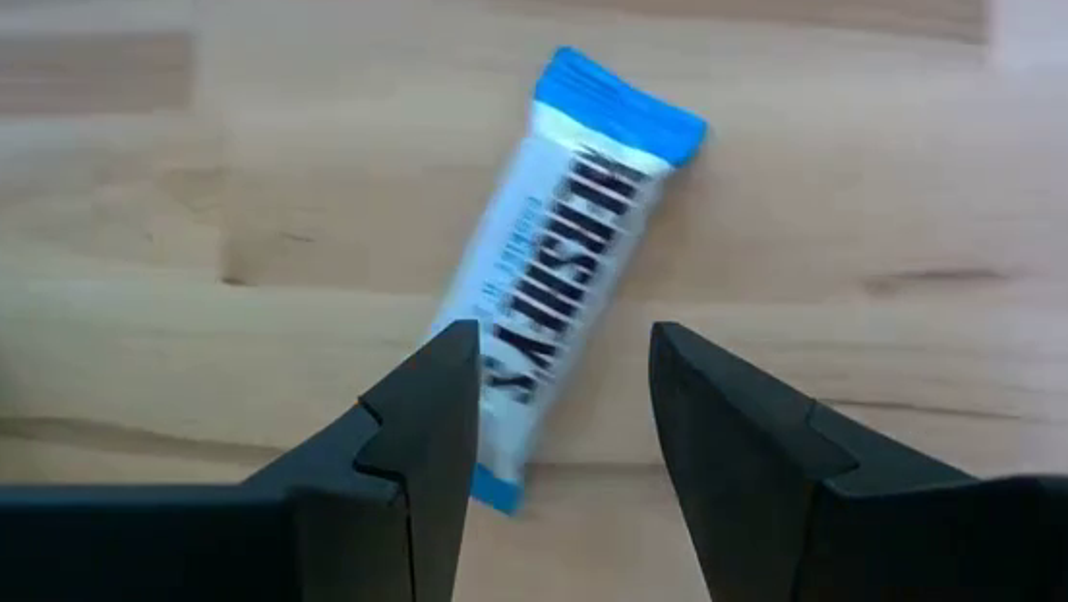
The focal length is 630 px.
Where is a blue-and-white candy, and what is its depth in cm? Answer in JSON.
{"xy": [565, 254], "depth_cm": 12.3}
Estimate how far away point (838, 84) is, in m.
0.119
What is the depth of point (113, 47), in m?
0.164
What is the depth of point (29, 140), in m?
0.171
